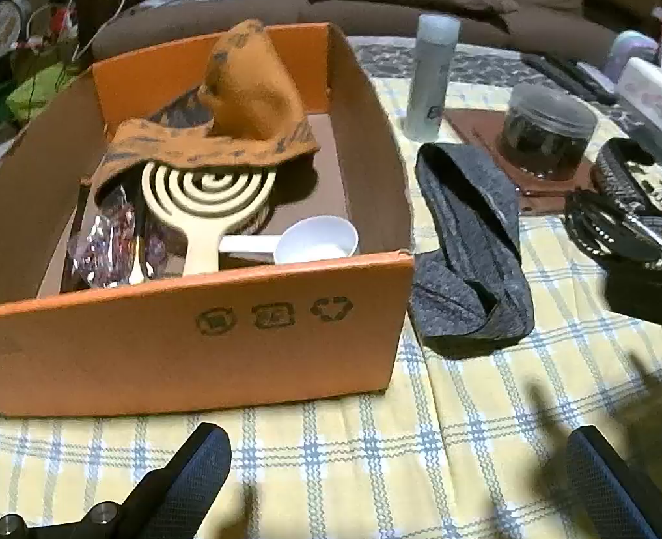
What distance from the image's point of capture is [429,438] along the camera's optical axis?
17.2cm

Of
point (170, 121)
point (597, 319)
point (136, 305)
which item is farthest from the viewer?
point (170, 121)

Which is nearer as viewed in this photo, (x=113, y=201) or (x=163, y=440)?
(x=163, y=440)

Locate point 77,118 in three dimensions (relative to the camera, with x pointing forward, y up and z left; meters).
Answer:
(0.294, 0.140, 0.234)

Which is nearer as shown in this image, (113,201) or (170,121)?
(113,201)

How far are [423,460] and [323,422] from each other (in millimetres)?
50

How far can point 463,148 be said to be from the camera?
0.299 metres

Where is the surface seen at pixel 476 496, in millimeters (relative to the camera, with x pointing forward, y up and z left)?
(150, -101, -62)

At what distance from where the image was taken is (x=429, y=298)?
8.58 inches

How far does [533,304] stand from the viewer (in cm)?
22.2

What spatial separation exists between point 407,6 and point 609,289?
1.071 meters

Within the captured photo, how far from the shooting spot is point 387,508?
0.491ft

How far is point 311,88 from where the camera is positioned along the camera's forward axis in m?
0.358

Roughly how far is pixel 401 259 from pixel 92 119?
0.358 metres

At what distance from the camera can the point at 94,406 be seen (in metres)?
0.168

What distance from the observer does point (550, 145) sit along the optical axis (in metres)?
0.294

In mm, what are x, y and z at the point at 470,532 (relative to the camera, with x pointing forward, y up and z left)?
(139, -113, -57)

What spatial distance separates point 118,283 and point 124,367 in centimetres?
8.8

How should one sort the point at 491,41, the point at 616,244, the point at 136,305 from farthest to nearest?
1. the point at 491,41
2. the point at 616,244
3. the point at 136,305

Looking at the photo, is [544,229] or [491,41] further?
[491,41]

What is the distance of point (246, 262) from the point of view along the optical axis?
23.4cm

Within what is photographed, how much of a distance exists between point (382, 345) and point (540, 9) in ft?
5.314

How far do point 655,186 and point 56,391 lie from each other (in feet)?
1.781
